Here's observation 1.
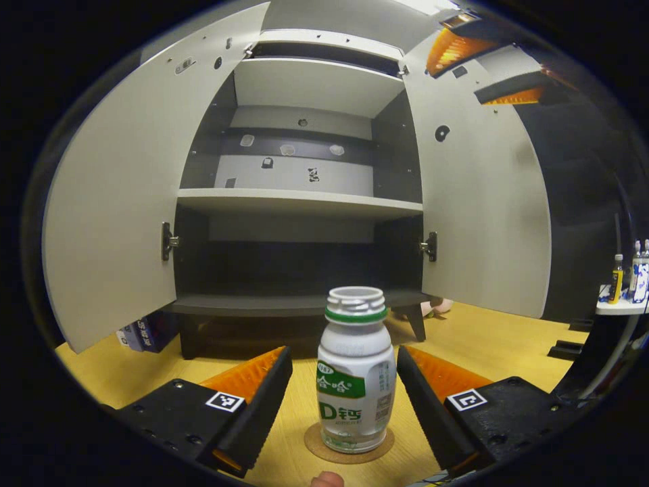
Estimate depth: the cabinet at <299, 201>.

14.3 inches

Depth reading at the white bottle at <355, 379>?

3.9 inches

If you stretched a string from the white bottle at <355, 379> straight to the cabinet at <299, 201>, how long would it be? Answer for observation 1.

12.6 inches

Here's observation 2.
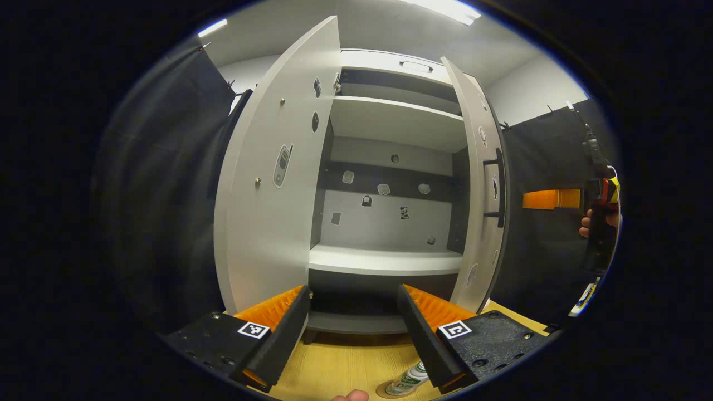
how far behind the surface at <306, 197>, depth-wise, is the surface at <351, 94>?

10.2 inches

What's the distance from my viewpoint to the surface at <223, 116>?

27.9 inches

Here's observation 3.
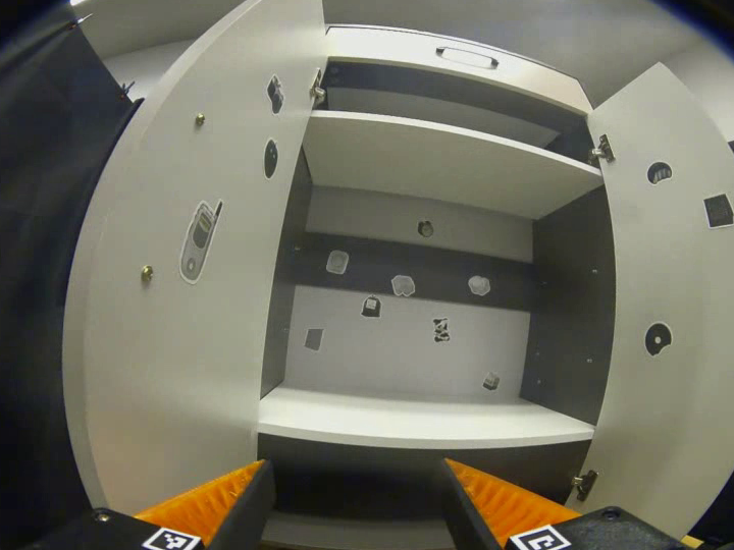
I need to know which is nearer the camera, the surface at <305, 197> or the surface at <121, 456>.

The surface at <121, 456>

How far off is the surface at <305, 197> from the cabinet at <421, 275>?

10.9 inches

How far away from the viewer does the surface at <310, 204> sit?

25.2 inches

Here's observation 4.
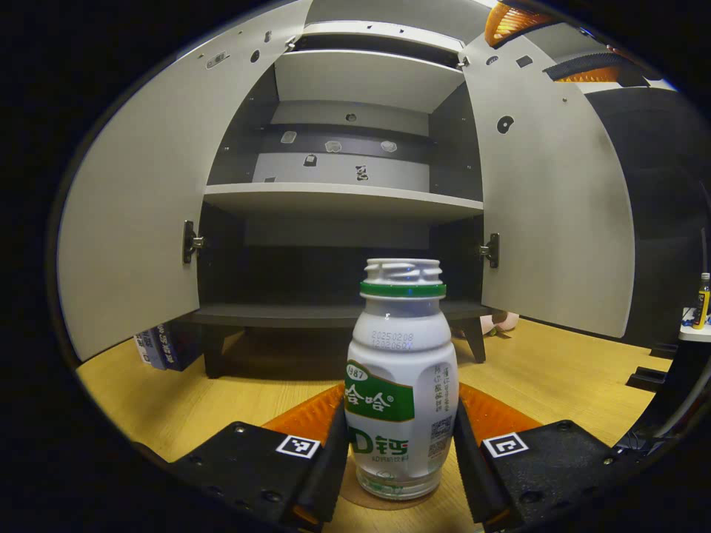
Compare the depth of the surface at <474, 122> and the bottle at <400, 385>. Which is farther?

The surface at <474, 122>

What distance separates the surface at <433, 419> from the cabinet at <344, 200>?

13.7 inches

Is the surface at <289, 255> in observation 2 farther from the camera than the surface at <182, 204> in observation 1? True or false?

False

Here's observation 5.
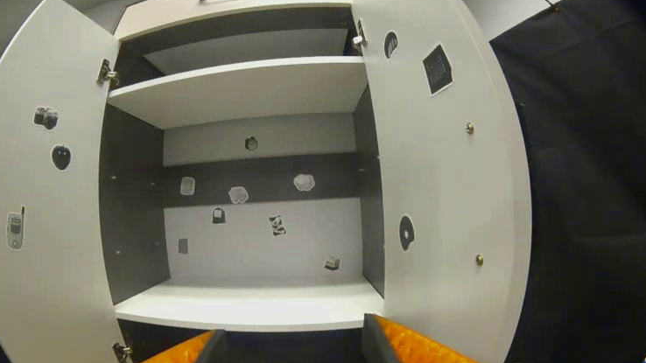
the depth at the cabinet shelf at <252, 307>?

17.2 inches

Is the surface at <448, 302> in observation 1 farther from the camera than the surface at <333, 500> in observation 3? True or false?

True

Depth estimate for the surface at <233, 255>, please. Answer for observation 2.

4.3 inches

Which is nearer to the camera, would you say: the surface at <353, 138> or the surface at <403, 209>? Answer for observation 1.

The surface at <403, 209>

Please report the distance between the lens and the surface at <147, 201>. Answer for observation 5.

21.7 inches

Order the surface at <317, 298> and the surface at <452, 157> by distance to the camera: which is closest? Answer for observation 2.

The surface at <317, 298>

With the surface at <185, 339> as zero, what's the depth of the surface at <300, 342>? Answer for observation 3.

16.7 inches

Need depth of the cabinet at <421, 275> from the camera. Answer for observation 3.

24.6 inches

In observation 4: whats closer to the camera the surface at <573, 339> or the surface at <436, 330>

The surface at <436, 330>

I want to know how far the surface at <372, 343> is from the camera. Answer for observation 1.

4.2 inches

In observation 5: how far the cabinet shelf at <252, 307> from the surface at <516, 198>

18.0 inches

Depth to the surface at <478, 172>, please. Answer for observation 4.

15.0 inches

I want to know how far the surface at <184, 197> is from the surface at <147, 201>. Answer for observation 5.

4.6 inches

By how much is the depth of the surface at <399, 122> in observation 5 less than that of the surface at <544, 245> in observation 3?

12.1 inches

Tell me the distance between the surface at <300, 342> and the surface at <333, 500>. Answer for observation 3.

13.3 inches

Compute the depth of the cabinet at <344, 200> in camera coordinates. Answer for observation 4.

14.3 inches

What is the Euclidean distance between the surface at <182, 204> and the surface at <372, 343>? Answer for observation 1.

16.0 inches

